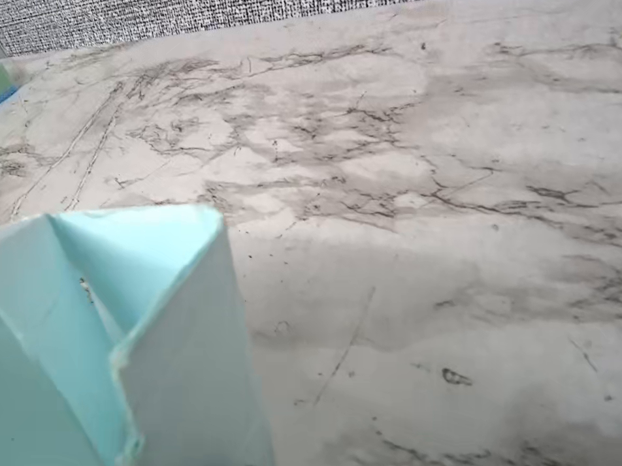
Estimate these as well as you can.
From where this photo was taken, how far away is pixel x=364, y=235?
21.3 cm, roughly.
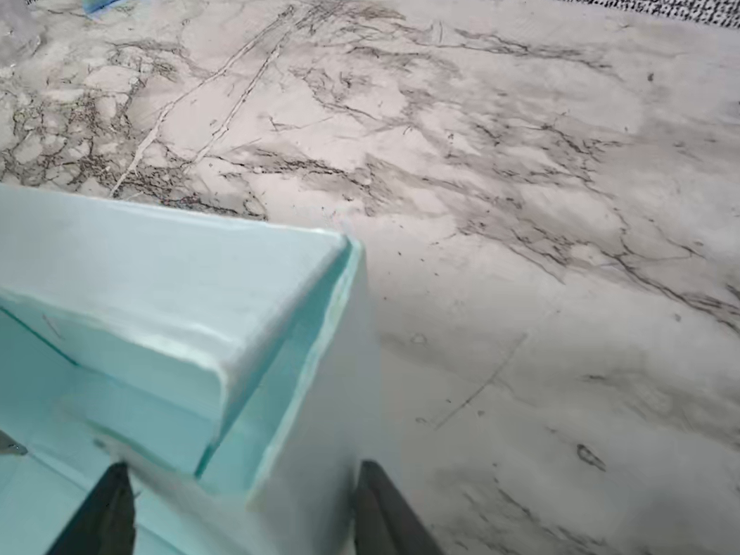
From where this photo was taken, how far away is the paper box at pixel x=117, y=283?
8.0 cm, roughly.
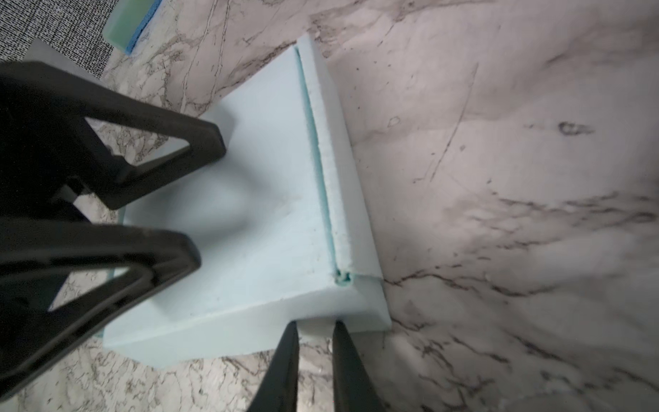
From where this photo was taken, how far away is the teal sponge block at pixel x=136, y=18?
35.5 cm, roughly.
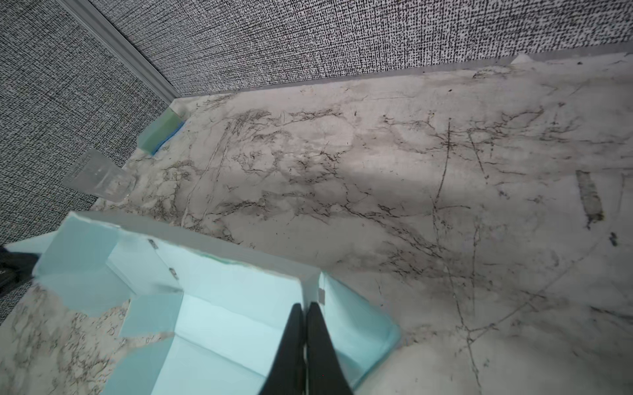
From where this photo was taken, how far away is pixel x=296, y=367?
6.2 cm, roughly.
